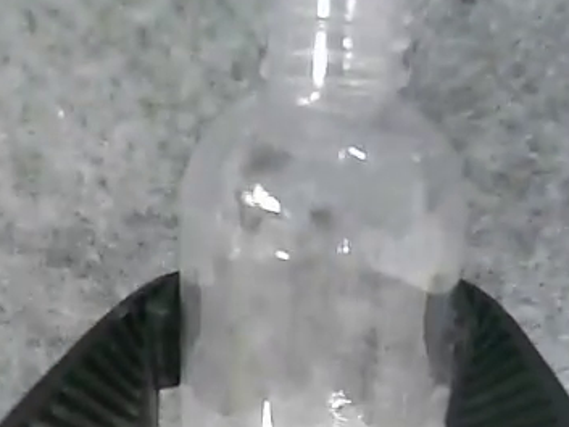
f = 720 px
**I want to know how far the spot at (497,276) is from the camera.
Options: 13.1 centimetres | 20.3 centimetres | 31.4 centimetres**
13.1 centimetres

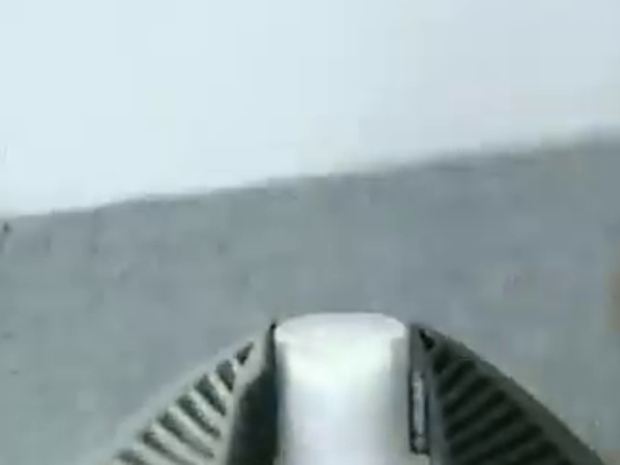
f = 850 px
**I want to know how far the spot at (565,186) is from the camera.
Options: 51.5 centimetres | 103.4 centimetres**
51.5 centimetres

